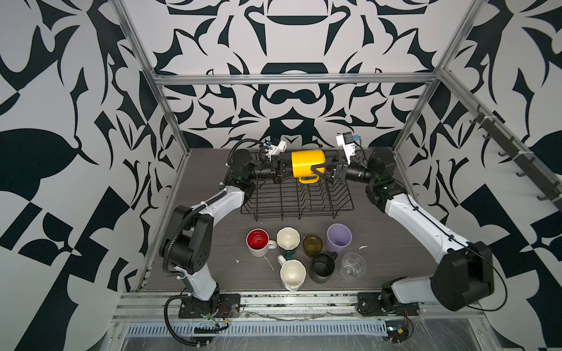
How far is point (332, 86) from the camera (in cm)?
100.6
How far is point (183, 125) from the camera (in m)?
1.148
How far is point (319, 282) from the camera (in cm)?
80.1
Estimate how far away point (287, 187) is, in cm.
105.5
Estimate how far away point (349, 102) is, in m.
1.073
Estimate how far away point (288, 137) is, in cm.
122.3
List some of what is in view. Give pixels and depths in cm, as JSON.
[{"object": "cream faceted cup teal base", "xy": [288, 240], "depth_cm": 87.8}, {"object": "lilac plastic cup", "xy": [339, 235], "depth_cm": 81.4}, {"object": "clear glass cup", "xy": [353, 266], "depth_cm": 83.2}, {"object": "amber glass cup", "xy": [313, 245], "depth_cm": 87.6}, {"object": "cream ceramic mug", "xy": [293, 272], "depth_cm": 81.1}, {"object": "black mug", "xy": [321, 269], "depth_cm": 82.9}]
